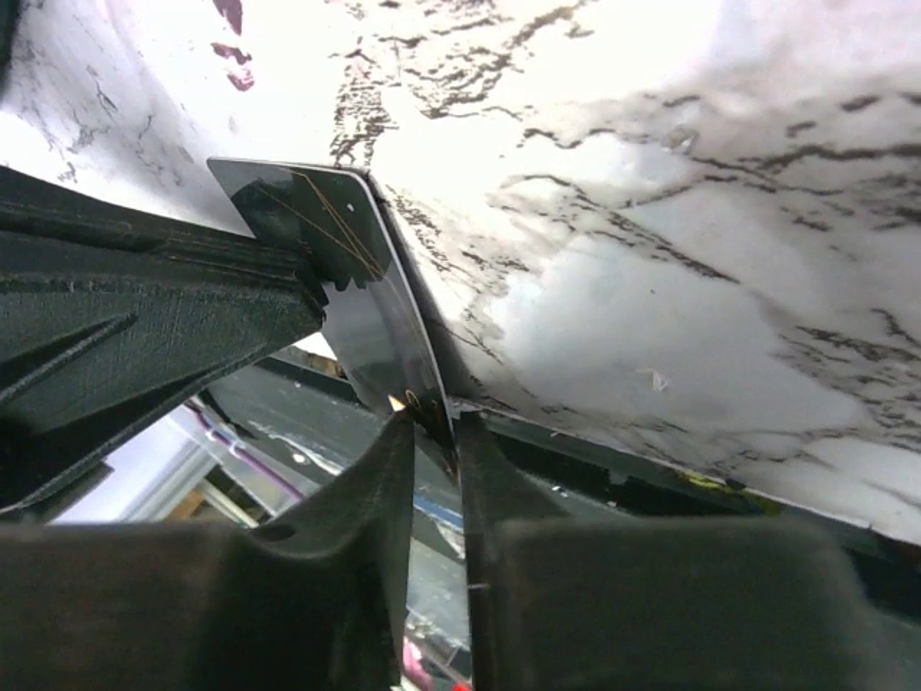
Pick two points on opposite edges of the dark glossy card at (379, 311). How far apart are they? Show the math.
Actual size ≈ 6.7 cm
Opposite edges: (283, 164), (447, 414)
Size in the image = √((447 − 283)² + (414 − 164)²) = 299 px
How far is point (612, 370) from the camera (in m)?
0.094
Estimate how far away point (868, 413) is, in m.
0.070
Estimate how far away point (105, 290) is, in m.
0.099
